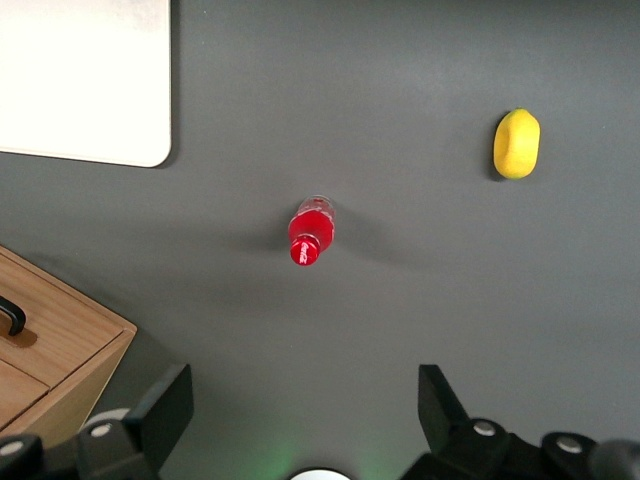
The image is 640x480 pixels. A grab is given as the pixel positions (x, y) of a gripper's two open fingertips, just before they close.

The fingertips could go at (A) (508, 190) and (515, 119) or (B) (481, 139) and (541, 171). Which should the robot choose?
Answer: B

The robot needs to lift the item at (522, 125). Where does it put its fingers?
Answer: [[486, 142], [541, 148]]

